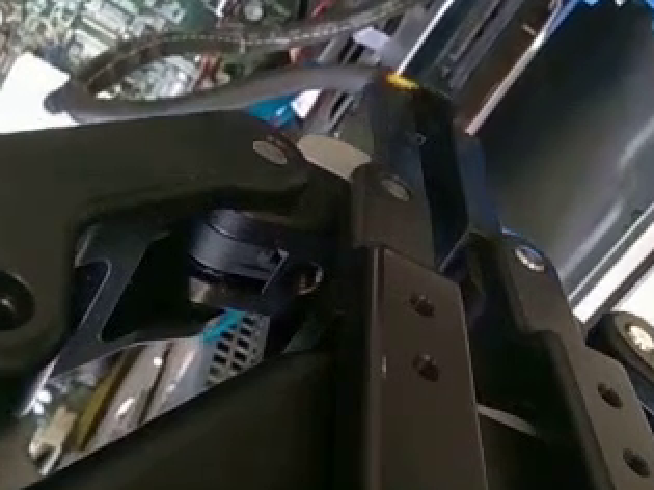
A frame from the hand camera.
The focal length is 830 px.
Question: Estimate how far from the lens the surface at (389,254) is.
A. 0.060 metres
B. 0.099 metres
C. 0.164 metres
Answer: B

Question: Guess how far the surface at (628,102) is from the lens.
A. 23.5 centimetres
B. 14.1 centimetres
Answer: A

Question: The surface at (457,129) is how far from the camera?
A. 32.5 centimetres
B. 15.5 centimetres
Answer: B

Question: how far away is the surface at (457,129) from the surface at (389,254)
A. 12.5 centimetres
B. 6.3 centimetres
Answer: B

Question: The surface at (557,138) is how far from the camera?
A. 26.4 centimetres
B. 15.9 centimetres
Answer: A

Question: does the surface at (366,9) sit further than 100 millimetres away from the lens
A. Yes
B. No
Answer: A

